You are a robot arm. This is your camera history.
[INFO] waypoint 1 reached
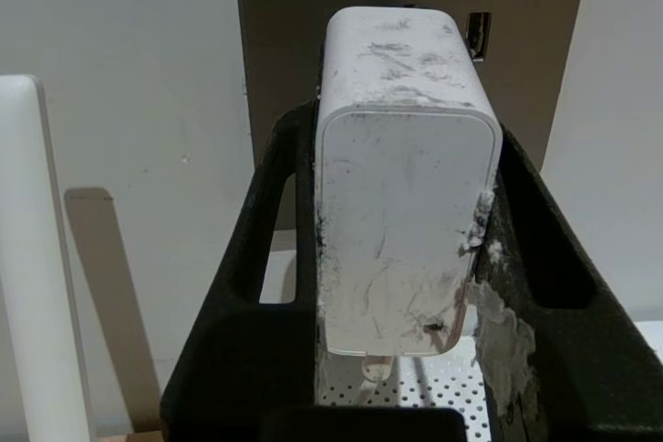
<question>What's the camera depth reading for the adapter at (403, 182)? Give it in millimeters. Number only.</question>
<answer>102</answer>
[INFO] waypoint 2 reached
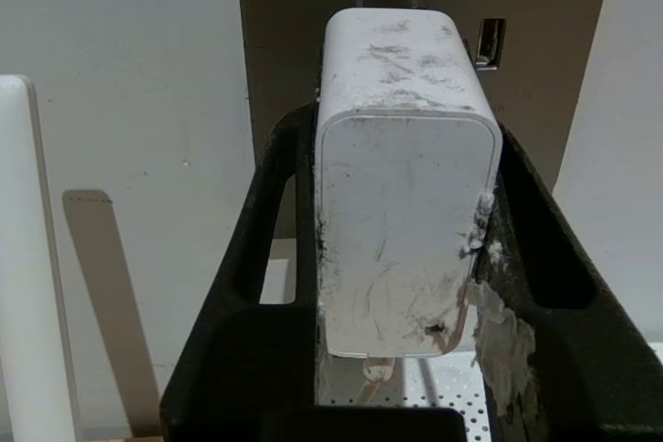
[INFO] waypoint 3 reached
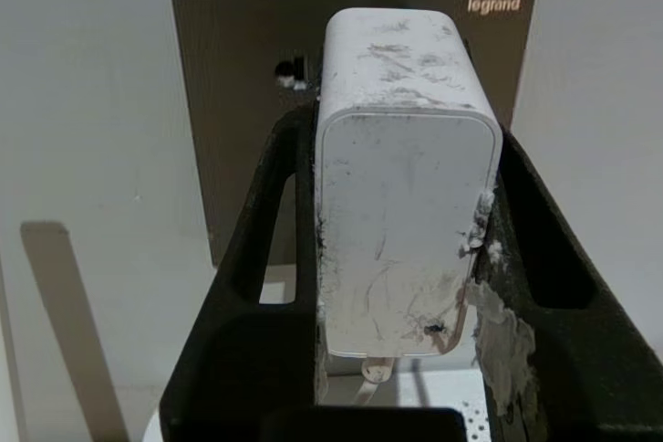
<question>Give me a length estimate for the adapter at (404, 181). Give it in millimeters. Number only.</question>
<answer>77</answer>
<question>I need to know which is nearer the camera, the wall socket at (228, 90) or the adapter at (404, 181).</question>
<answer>adapter</answer>
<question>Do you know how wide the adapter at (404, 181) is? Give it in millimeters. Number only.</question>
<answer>33</answer>
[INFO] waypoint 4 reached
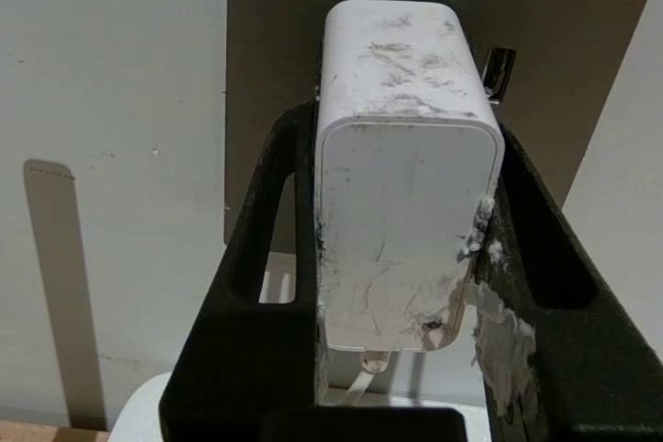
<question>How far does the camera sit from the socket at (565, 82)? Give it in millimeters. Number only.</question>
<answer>137</answer>
